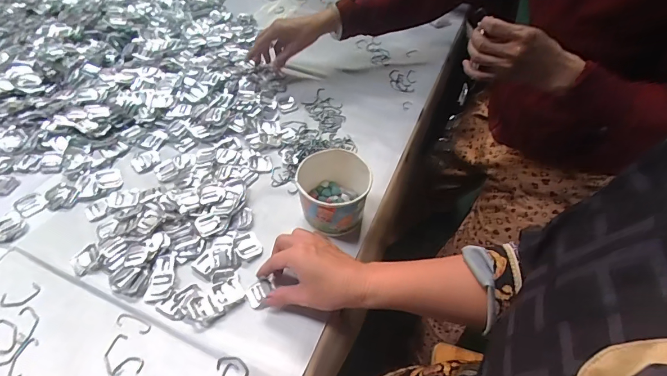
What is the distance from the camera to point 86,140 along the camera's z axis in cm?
57.8

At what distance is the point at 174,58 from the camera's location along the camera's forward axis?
2.270 ft

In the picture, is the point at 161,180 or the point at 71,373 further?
the point at 161,180

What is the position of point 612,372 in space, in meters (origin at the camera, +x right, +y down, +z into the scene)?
(0.118, 0.079, 0.161)

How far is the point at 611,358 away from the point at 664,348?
0.02 meters

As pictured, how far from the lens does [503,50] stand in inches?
20.16

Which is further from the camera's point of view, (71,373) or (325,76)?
(325,76)

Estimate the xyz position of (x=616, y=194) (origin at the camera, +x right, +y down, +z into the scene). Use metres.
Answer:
(0.156, 0.004, 0.209)

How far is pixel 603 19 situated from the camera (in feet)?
1.75

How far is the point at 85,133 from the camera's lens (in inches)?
22.92

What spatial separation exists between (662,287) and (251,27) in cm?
82.0

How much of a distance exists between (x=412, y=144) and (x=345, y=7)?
0.29 metres

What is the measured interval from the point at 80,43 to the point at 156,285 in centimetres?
53.0

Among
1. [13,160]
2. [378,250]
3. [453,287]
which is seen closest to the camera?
[453,287]

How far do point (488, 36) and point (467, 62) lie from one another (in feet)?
0.14

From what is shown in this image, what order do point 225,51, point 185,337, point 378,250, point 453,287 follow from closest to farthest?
point 453,287 → point 185,337 → point 378,250 → point 225,51

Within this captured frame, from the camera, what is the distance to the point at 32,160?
0.56 metres

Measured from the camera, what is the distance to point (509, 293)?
13.49 inches

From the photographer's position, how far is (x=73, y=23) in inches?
28.93

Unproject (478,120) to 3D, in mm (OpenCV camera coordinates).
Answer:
(326, -151, 851)

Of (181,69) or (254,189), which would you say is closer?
(254,189)

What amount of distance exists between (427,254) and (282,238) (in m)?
1.02

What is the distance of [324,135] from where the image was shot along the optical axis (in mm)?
616
